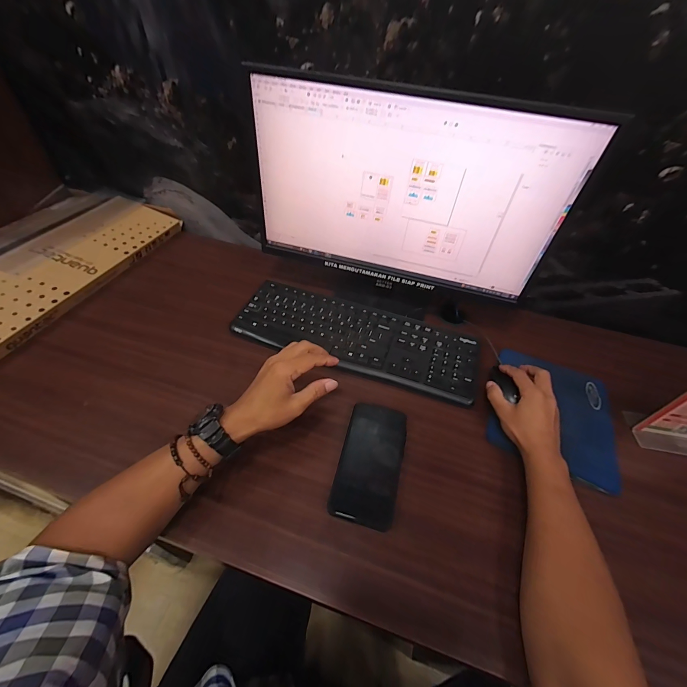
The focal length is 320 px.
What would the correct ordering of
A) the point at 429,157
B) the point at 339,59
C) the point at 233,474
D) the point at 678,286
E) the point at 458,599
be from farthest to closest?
the point at 678,286
the point at 339,59
the point at 429,157
the point at 233,474
the point at 458,599

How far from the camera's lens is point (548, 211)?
0.458m

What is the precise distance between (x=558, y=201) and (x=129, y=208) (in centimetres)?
91.1

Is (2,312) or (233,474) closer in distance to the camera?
(233,474)

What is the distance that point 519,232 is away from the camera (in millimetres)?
489

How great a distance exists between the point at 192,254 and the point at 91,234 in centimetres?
21.1

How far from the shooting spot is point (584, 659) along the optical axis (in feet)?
0.855

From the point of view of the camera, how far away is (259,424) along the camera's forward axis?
0.374 m

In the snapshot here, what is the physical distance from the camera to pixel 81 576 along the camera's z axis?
0.286m

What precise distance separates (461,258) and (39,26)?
2.993 ft

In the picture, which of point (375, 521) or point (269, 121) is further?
point (269, 121)

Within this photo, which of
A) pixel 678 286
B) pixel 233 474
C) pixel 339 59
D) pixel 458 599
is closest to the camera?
pixel 458 599

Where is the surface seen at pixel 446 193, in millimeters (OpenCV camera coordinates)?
(156, -228, 481)

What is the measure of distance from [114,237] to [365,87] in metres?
0.632

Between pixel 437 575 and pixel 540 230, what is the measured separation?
1.593 ft

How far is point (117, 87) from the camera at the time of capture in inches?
25.41

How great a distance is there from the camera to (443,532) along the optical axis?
382 millimetres

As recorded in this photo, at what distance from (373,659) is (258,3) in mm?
1444

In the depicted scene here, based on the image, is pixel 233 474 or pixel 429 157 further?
pixel 429 157

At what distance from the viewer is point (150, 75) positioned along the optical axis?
1.998ft

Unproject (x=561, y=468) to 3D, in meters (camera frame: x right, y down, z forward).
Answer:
(0.271, 0.155, 0.395)

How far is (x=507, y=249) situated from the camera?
1.677 feet

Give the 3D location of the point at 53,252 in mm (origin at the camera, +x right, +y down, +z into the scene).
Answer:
(-594, -186, 648)
